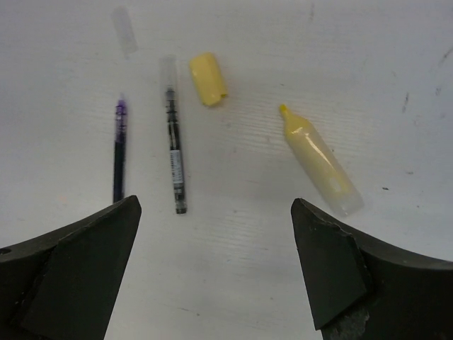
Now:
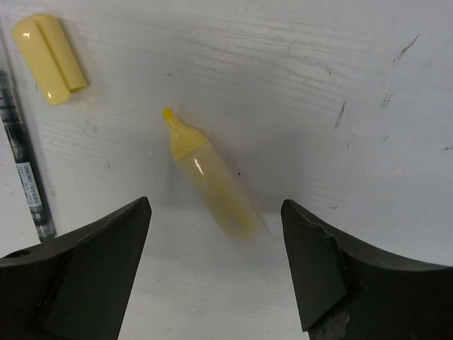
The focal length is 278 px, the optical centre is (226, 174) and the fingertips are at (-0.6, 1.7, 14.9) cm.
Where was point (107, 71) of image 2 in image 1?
[240, 85]
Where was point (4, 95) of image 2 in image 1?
[171, 104]
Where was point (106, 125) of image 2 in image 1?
[236, 121]
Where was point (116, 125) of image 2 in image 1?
[243, 121]
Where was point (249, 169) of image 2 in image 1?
[341, 145]
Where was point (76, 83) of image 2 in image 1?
[221, 92]
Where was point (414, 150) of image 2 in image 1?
out of view
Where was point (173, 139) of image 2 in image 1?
[286, 125]
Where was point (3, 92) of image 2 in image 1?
[170, 102]
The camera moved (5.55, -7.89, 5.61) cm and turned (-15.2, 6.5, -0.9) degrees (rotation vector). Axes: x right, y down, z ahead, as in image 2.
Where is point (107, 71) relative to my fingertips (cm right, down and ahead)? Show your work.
Same point in image 1: (240, 85)
Lens distortion: small
Without the rotation = (240, 85) rotated by (15.2, -6.5, 0.9) degrees = (210, -6)
Shift in x = 210 - 107 = 103 px
Pixels from centre = 210 - 226 = -16 px
Depth = (focal length * move right - pixels from centre * move ahead) / shift = (278 * 5.55 - (-16) * 5.61) / 103 = (1542.9 - (-89.76)) / 103 = 1632.66 / 103 = 15.9 cm
Right of the camera = (x - centre x) * depth / focal length = (107 - 226) * 15.9 / 278 = -6.8 cm
Down from the camera = (y - centre y) * depth / focal length = (71 - 174) * 15.9 / 278 = -5.9 cm
Offset = (right, down, depth) - fingertips = (-6.8, -5.9, 15.9) - (-0.6, 1.7, 14.9) = (-6.2, -7.6, 1.0) cm
Would closing now pinch that exact spot? no
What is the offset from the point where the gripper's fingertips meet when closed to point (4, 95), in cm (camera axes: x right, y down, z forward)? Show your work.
Same point in image 1: (171, 104)
Lens distortion: small
Without the rotation = (171, 104) rotated by (15.2, -6.5, 0.9) degrees = (131, 13)
Shift in x = 131 - 4 = 127 px
Pixels from centre = 131 - 226 = -95 px
Depth = (focal length * move right - pixels from centre * move ahead) / shift = (278 * 5.55 - (-95) * 5.61) / 127 = (1542.9 - (-532.95)) / 127 = 2075.85 / 127 = 16.3 cm
Right of the camera: about -13.2 cm
Down from the camera: about -4.7 cm
Offset = (right, down, depth) - fingertips = (-13.2, -4.7, 16.3) - (-0.6, 1.7, 14.9) = (-12.6, -6.4, 1.4) cm
Would closing now pinch that exact spot? no
